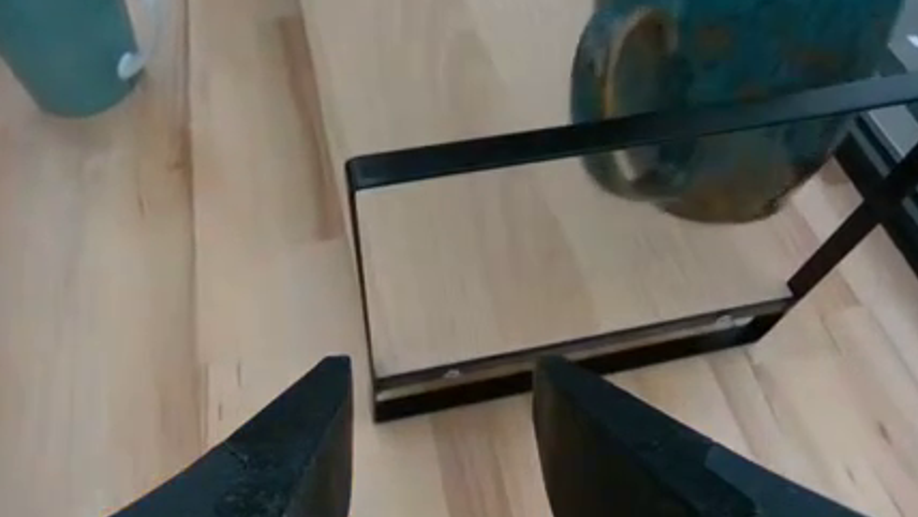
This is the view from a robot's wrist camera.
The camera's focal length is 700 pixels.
By how much, and which way, is the dark mottled mug located at (756, 20) off to the side of the gripper?
9.8cm to the right
how far forward must the claw go to be level with the dark mottled mug located at (756, 20)
12.2cm
What vertical correction in the tool frame aligns the tool tip with the dark mottled mug located at (756, 20)?
5.1cm up
